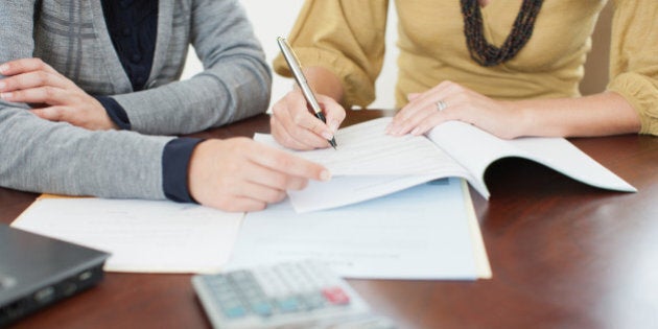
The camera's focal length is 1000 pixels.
Q1. The pen seen at x=302, y=81 is how far from the camera? In centimetres, please. Tell me briefly.
A1. About 116.4 centimetres from the camera.

Q2. What's the distance from my viewpoint to the binder page seen at x=375, y=235? In centimetres, please. Answer in a sentence.
A2. The camera is 91.7 centimetres from the binder page seen at x=375, y=235.

Q3. Please report the distance between the lens and the white paper seen at x=429, y=162. In centimetres, please. Answer in a sentence.
A3. The white paper seen at x=429, y=162 sits about 103.6 centimetres away.

Q4. How far from the camera would you say the loose paper sheet seen at x=139, y=231 is? In centimetres, please. Answer in a sentence.
A4. That's 92.6 centimetres.

Q5. How far is the navy blue cuff seen at x=178, y=168 from where the picture was taken? In centimetres, please. Tell me briefly.
A5. Close to 97.6 centimetres.

Q6. Compute the depth of the surface at x=651, y=44 in camera coordinates. In centimetres, please. Answer in a sentence.
A6. It's roughly 130.5 centimetres from the lens.

Q7. Distance of the surface at x=627, y=248 from the lens? In centimetres, please. Answer in a sentence.
A7. I'd say 91.1 centimetres.

Q8. Kindly provide the distance between the pen seen at x=302, y=81 and the binder page seen at x=375, y=235. In centimetres, please. Answer in a sentence.
A8. I'd say 30.4 centimetres.

